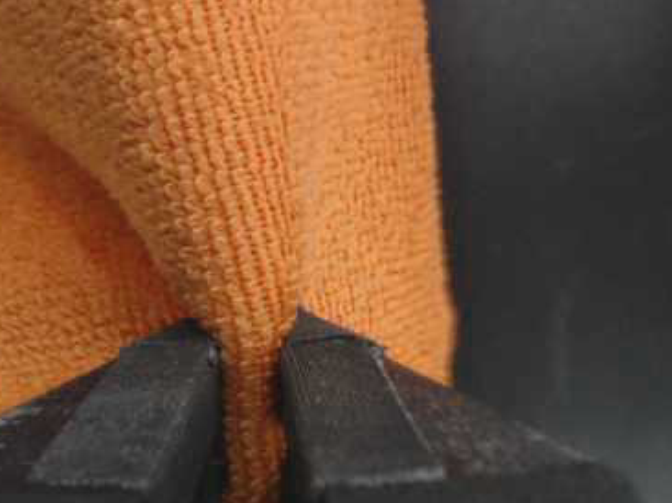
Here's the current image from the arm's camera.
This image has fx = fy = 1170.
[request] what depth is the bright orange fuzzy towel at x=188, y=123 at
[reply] approx. 5.2 in
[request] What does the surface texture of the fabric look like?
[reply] It is covered in small looped bumps that line up in ribbed rows.
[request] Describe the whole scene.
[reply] A piece of orange, towel-like cloth fills the left and middle of the view, with a fold of it held between two black gripper fingers at the bottom. To the right of the cloth is a plain, dark grey surface.
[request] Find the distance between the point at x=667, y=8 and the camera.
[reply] approx. 9.2 in
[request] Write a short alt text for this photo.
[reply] Close-up of two black gripper fingers pinching a fold of orange cloth against a dark background.
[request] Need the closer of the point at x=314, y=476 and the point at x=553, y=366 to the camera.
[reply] the point at x=314, y=476
